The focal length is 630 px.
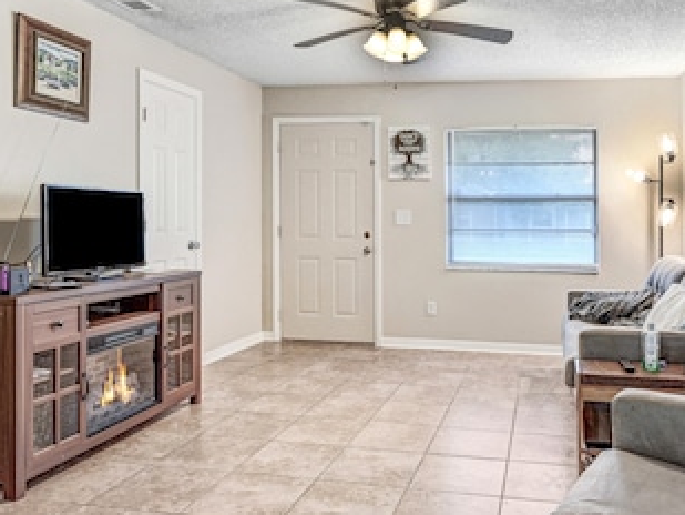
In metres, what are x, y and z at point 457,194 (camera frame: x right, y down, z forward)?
(1.05, -0.57, 5.57)

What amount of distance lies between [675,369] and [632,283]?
2597mm

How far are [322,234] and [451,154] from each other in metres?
1.39

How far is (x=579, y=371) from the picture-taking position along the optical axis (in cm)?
278

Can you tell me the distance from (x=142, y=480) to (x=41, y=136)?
1906 mm

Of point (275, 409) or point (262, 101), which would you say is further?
point (262, 101)

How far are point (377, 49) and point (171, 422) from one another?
2.41 m

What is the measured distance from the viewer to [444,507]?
2.59 m

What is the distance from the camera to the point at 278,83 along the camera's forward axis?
5783 millimetres

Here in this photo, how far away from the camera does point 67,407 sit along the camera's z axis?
10.5 ft

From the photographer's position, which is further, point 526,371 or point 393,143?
point 393,143

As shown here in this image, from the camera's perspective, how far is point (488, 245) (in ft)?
18.1

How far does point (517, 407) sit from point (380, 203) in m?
2.47

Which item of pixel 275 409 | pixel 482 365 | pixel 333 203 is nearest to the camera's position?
pixel 275 409

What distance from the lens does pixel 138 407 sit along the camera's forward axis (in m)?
3.70

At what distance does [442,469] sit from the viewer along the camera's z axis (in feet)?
9.70

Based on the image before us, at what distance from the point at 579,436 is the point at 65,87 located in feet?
10.8

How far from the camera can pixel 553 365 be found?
4924 mm

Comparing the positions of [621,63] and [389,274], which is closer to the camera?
[621,63]

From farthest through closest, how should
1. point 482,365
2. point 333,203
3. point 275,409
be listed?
1. point 333,203
2. point 482,365
3. point 275,409

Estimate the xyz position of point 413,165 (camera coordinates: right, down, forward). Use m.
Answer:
(0.66, -0.83, 5.61)

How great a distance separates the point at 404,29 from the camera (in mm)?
3274

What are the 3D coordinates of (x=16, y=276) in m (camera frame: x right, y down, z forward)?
(-1.36, 0.07, 2.95)
